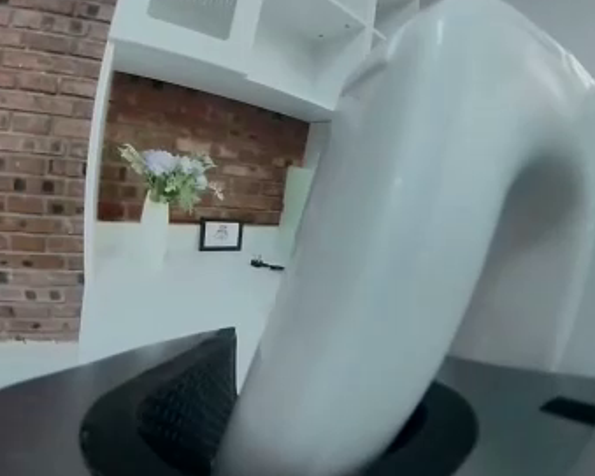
the spot at 62,181 camera distance: 0.603 m
viewer distance to the spot at 257,79: 0.559 m
the spot at 308,20 depth from viewpoint: 0.712 m
the spot at 41,157 vs the spot at 121,327 nearer camera: the spot at 121,327
distance from camera to the spot at 165,188: 0.543 m
dist the spot at 257,79 to the spot at 88,11: 0.579 m
depth to the spot at 88,11: 0.458 m
